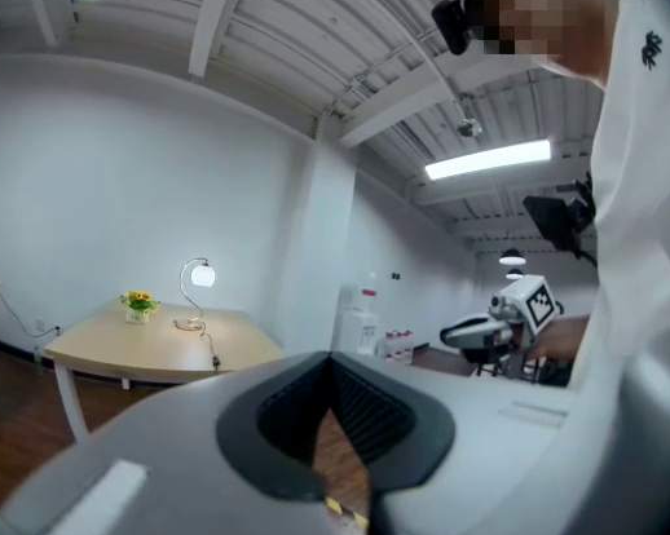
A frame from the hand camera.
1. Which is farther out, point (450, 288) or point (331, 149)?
point (450, 288)
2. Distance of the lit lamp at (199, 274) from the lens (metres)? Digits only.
0.89
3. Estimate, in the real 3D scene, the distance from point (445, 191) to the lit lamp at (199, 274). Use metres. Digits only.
3.19
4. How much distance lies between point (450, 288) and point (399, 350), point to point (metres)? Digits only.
2.43
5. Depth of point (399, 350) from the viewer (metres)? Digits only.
2.57
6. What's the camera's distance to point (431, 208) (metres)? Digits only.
3.43
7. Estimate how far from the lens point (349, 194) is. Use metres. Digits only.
1.92
